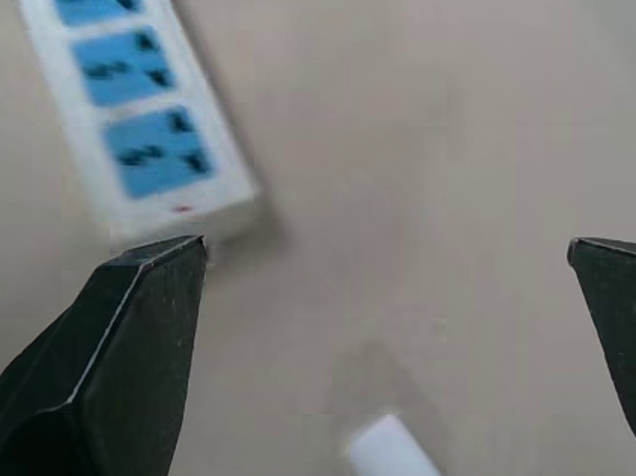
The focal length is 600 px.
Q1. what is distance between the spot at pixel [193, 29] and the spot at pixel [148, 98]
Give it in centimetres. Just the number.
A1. 6.6

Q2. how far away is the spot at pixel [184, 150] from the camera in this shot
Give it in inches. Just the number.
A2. 9.2

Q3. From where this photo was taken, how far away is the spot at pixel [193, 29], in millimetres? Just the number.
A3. 285

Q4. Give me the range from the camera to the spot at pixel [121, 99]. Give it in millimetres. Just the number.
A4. 235

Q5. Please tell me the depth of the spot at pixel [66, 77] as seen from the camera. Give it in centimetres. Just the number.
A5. 23.2

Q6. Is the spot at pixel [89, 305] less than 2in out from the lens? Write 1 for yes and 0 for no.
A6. 0

